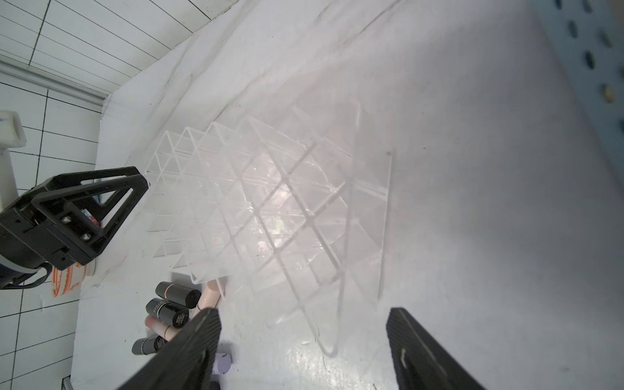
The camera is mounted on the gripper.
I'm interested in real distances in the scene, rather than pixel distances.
Euclidean pixel x=465, y=240–pixel x=137, y=133: 554 mm
straight-line distance pixel x=524, y=276 to pixel x=476, y=160: 60 mm
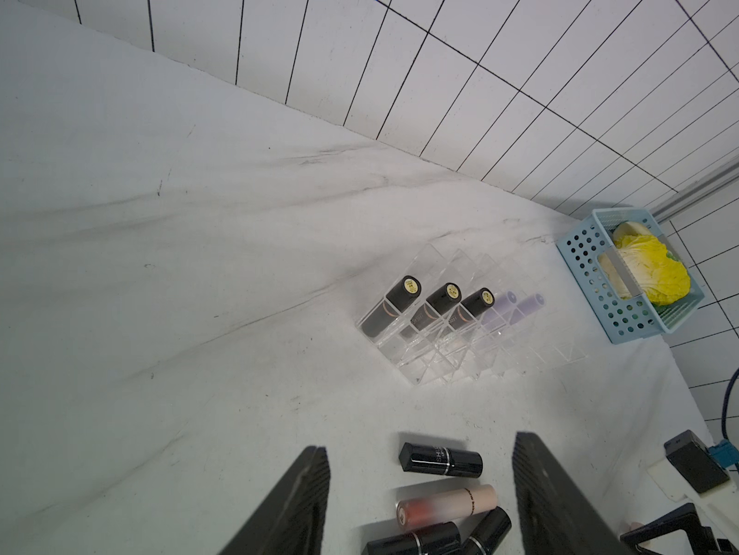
Euclidean pixel x=654, y=170–pixel x=378, y=158: 554 mm
straight-line distance pixel x=111, y=387 to pixel x=409, y=132: 423 mm
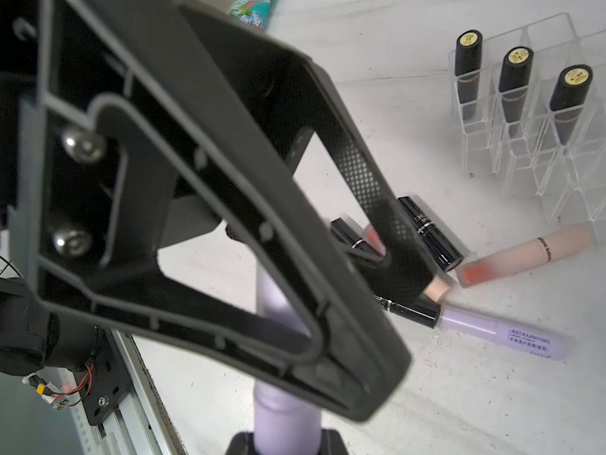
Euclidean pixel x=282, y=427–pixel x=574, y=430: 266 mm
straight-line distance pixel x=412, y=88 to pixel x=536, y=249: 215 mm
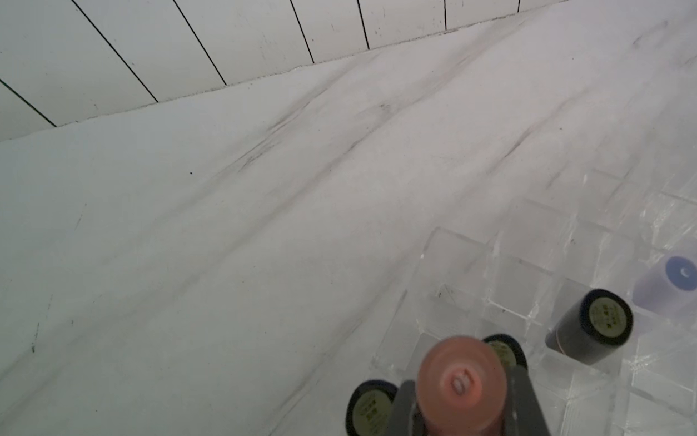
Euclidean pixel x=473, y=125–pixel x=328, y=289: 143 mm
straight-line distance pixel x=396, y=405 to pixel x=74, y=274: 249 mm
